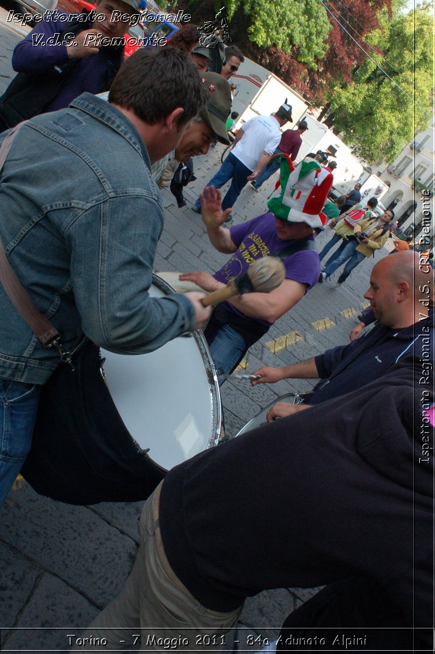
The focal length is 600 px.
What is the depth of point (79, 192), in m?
1.388
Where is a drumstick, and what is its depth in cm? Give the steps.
Location: (251, 281)
Edge pixels: (201, 303), (283, 266)
Span in pixels = √((283 - 201)² + (303 - 266)²) = 90 px
Physical span ≈ 24.2 cm
Depth = focal length × physical span / span in pixels = 600 × 24.2 / 90 = 161.3 cm
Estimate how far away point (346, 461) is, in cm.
133.3
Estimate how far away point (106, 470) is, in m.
1.655
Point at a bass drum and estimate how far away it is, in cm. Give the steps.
Location: (124, 421)
Edge pixels: (29, 481), (212, 363)
Span in pixels = √((212 - 29)² + (481 - 363)²) = 218 px
Physical span ≈ 62.1 cm
Depth = focal length × physical span / span in pixels = 600 × 62.1 / 218 = 170.9 cm
